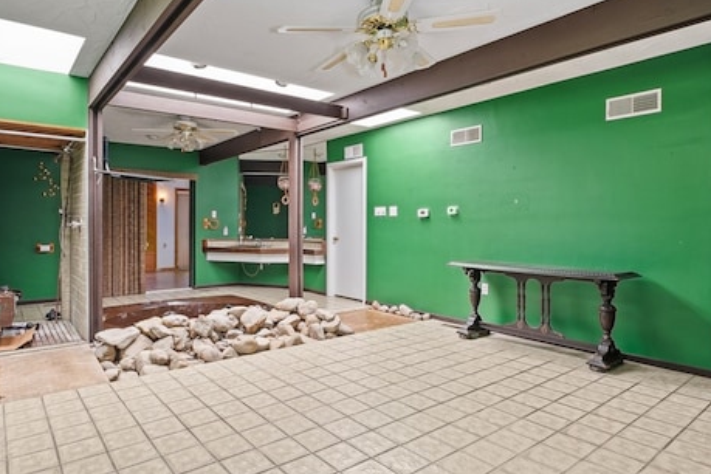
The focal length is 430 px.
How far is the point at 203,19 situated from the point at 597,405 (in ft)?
12.4

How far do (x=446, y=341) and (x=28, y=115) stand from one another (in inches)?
179

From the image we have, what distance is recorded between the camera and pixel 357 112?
4.89 m

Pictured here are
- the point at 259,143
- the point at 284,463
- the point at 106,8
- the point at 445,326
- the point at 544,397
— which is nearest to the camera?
the point at 284,463

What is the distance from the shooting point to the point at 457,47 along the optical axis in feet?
12.0

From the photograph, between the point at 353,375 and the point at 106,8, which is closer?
the point at 106,8

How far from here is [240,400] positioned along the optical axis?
2.84 m

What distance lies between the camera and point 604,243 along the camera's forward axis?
14.0 ft

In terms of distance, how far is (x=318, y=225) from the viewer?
30.2 feet

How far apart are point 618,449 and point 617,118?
2943 mm

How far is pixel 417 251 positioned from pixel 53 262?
5.35m

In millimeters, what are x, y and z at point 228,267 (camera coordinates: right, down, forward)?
(-2541, 599, 8191)

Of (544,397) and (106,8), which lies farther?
(544,397)

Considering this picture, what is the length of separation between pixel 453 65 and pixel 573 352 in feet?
9.41

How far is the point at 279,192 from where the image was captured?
394 inches

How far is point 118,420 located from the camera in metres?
2.45

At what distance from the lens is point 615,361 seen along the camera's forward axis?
3878 mm

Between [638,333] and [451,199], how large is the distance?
2.31 m

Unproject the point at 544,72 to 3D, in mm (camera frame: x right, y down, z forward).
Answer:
(1718, -1533, 4212)

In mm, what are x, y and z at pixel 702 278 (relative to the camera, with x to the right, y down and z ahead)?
(2715, 326, 3768)

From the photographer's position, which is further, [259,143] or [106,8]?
[259,143]

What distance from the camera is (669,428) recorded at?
2739mm

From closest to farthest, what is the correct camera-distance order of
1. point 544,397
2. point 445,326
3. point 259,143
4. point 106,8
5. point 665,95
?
point 106,8 → point 544,397 → point 665,95 → point 445,326 → point 259,143
